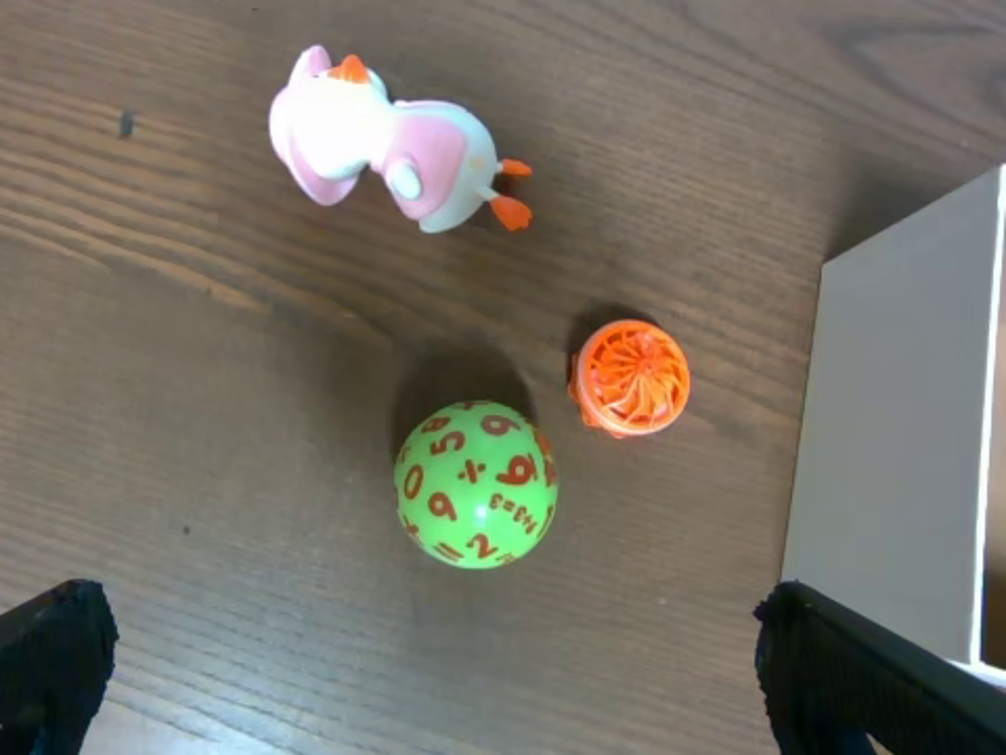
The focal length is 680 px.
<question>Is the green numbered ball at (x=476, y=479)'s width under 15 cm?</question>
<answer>Yes</answer>
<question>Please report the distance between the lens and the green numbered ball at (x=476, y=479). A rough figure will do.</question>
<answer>24 cm</answer>
